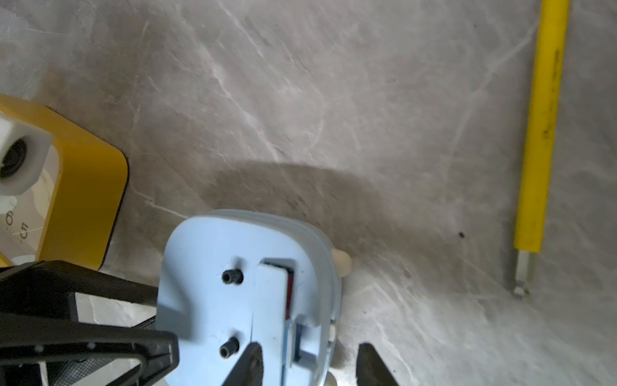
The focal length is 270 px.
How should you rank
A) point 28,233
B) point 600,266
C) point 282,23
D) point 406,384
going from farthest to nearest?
point 28,233 > point 282,23 > point 406,384 > point 600,266

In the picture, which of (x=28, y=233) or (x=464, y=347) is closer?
(x=464, y=347)

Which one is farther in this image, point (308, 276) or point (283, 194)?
point (283, 194)

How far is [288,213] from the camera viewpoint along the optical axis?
6.30 inches

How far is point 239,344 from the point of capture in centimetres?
12.2

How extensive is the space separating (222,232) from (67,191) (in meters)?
0.125

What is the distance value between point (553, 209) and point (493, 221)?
0.022m

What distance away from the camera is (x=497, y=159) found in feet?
0.411

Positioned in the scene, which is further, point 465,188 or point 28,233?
point 28,233

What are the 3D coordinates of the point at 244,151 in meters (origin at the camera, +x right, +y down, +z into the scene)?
(-0.040, -0.024, 0.173)

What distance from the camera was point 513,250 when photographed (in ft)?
0.397

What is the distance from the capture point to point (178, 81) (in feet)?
0.638

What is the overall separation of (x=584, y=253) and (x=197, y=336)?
0.573 ft

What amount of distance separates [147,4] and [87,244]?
0.173 metres

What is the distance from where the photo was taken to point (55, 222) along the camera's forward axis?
0.573 feet

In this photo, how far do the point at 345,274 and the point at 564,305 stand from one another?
93 mm

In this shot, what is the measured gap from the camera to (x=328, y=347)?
12.1 cm

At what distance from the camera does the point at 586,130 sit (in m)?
0.115

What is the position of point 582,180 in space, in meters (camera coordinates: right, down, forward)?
(0.114, -0.004, 0.114)

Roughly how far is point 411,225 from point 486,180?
0.124 feet

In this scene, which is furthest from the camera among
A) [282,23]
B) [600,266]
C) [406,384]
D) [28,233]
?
[28,233]

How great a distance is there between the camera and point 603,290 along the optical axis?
11.0 centimetres

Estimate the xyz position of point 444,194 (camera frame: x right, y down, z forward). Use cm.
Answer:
(6.6, 0.1, 13.2)
